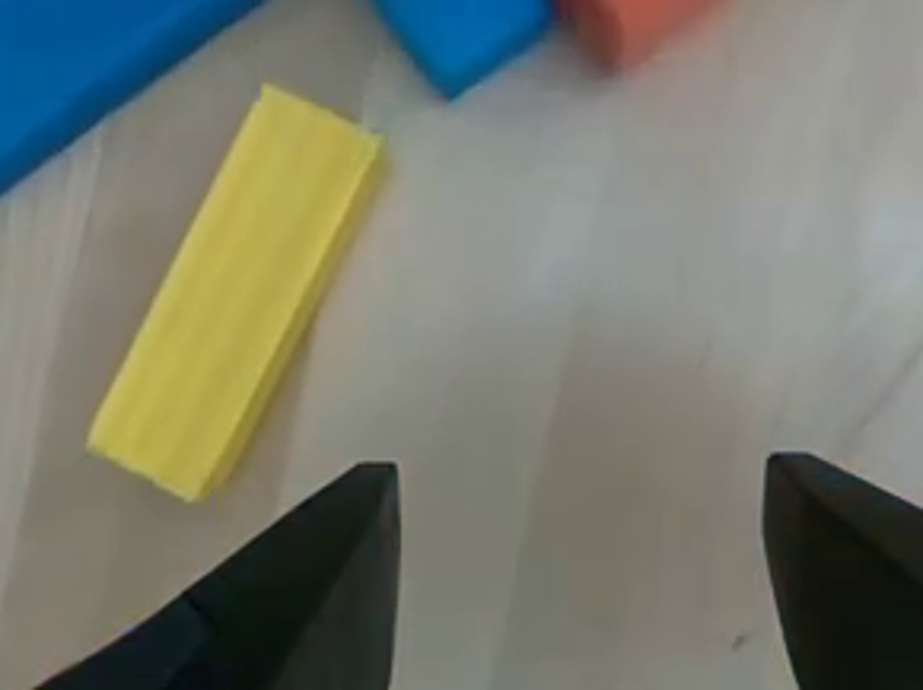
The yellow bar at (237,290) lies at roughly 7.1 in from the camera.
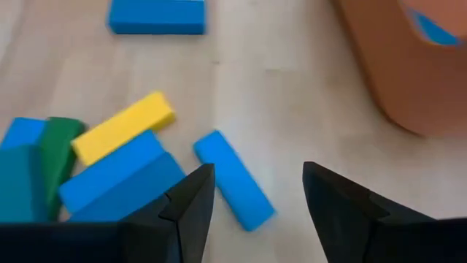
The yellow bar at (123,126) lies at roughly 7.1 in from the camera.
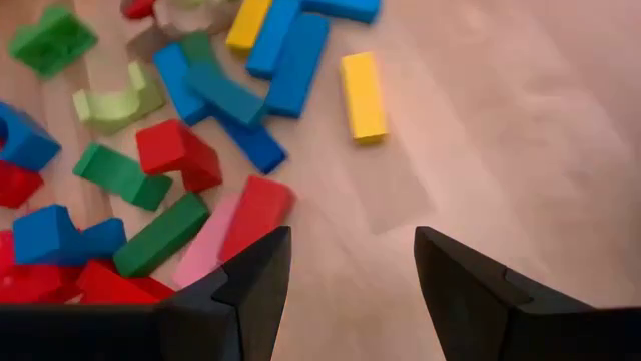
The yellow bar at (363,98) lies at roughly 9.7 in from the camera.
